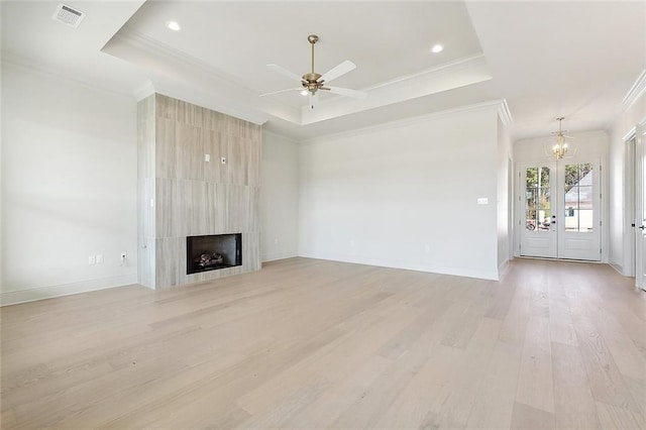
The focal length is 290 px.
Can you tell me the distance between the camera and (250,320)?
2.97 m

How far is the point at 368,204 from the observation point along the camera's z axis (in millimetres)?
6223

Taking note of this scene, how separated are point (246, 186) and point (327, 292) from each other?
8.70 ft

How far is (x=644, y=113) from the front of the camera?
4160mm

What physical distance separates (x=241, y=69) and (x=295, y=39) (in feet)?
3.77

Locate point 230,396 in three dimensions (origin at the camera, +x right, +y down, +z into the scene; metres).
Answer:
(-0.55, 1.08, 1.74)

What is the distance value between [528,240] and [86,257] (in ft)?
29.7

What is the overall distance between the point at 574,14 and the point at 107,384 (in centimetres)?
475

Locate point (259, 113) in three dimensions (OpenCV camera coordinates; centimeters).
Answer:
(-116, -187, 539)

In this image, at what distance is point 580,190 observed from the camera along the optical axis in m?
6.77

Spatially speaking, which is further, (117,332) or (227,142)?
(227,142)

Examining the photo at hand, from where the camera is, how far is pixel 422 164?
18.1 ft

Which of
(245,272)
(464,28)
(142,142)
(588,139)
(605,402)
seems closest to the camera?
(605,402)

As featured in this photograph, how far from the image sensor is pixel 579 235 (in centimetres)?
679

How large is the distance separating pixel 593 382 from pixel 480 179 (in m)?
3.59

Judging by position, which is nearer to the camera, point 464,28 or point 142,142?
point 464,28

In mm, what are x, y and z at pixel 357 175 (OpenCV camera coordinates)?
(764, -875, 6410)

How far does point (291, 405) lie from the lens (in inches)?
64.9

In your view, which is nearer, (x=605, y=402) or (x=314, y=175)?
(x=605, y=402)

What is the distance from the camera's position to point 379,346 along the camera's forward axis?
2.38 meters

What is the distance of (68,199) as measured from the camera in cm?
392

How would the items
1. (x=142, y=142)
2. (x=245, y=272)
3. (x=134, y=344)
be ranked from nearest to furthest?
(x=134, y=344), (x=142, y=142), (x=245, y=272)

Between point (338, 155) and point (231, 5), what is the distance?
405 centimetres
